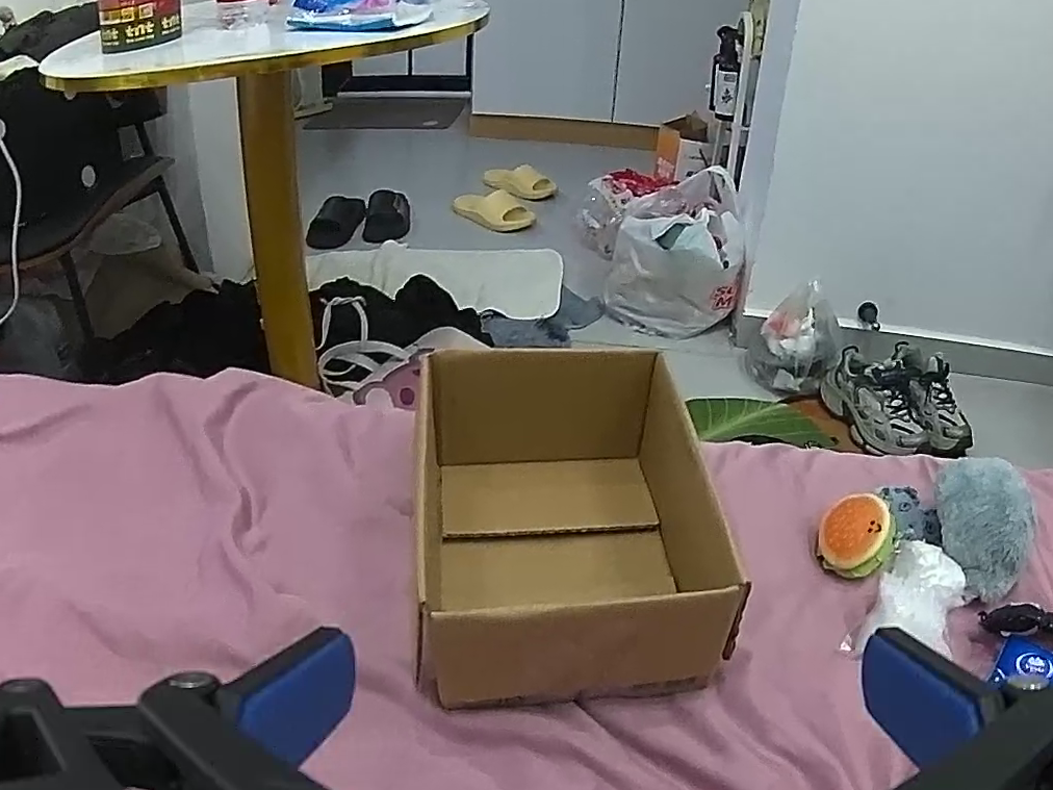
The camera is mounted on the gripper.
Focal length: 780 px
Dragging the burger plush near (856, 533) to the left in the image: away from the centre or toward the centre? Return JSON.
Answer: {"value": "toward the centre"}
Which would be easier to squeeze onto a nearly full shelf, the burger plush near (856, 533) or the white bag near (676, 270)? Return JSON.
Answer: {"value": "the burger plush"}
